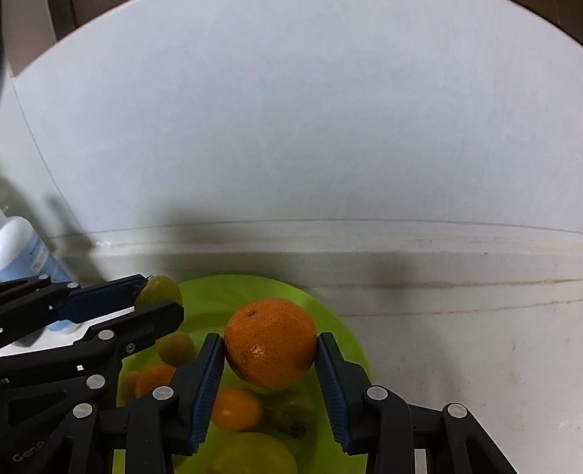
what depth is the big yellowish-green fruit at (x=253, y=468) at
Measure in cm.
9.8 cm
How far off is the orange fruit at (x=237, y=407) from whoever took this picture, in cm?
14.0 cm
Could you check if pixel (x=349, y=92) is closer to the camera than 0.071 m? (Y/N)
N
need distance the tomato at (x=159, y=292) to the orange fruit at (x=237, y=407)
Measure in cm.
8.1 cm
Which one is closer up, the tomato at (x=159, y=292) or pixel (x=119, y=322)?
Pixel (x=119, y=322)
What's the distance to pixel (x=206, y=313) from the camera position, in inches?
8.5 in
